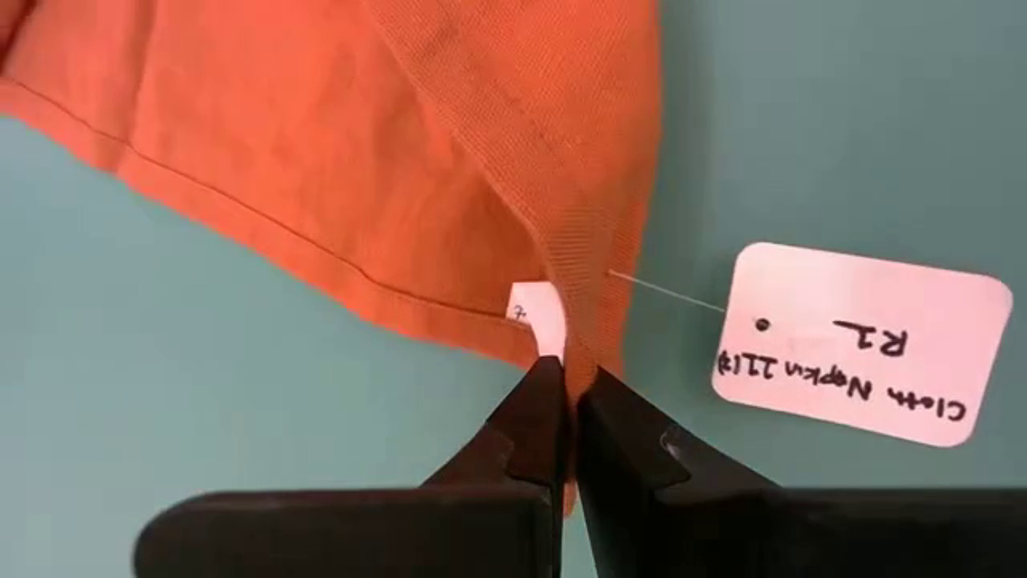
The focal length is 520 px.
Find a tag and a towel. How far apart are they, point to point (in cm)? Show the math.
Tag: pixel (860, 337), depth ≈ 10.9 cm
Towel: pixel (401, 138), depth ≈ 14.5 cm
Offset across the image ≈ 11.7 cm
Depth offset = 14.5 - 10.9 = 3.6 cm
Straight-line distance = √(offset across the image² + depth offset²) = √(11.7² + 3.6²) = 12.2 cm
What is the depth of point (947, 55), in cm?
10.3
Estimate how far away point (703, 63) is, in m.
0.119
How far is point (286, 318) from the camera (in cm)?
16.4
